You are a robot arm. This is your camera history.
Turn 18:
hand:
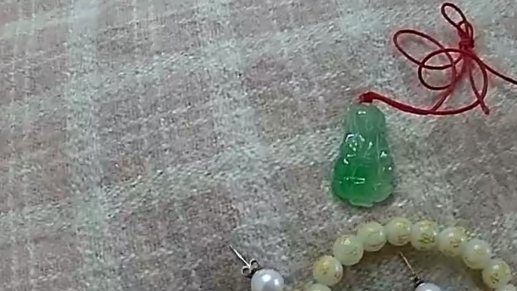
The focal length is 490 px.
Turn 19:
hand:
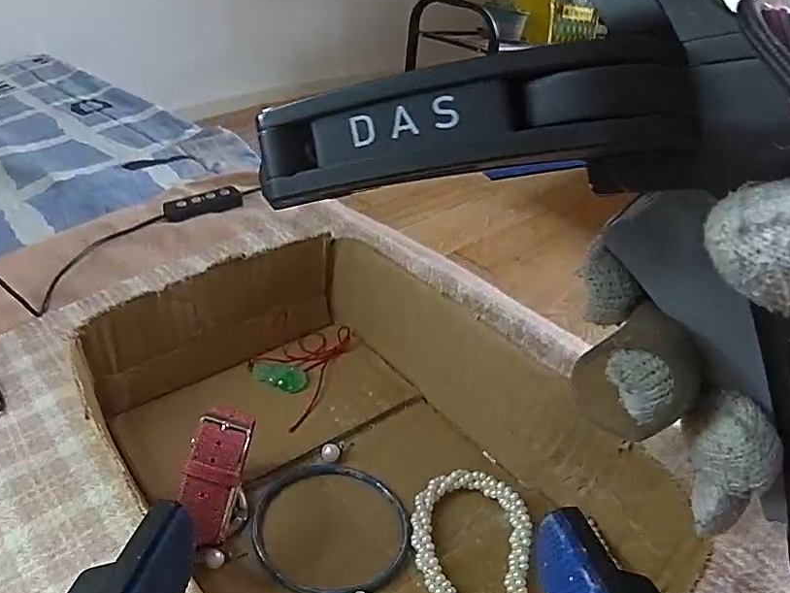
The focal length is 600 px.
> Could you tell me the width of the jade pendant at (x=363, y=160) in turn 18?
approx. 1.7cm
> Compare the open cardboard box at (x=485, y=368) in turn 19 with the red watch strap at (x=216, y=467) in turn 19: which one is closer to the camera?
the red watch strap
